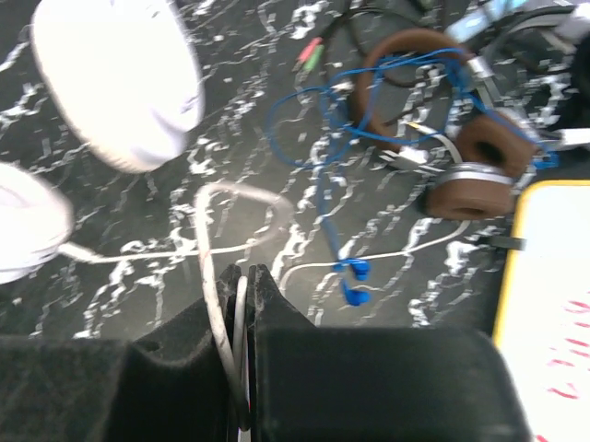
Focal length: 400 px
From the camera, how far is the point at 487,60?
481 millimetres

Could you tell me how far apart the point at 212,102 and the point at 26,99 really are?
193 millimetres

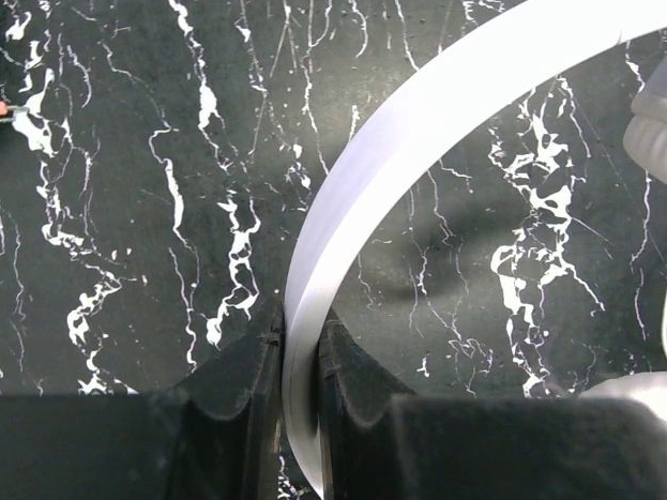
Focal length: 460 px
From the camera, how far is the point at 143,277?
336 millimetres

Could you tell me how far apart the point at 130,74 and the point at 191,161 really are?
70 millimetres

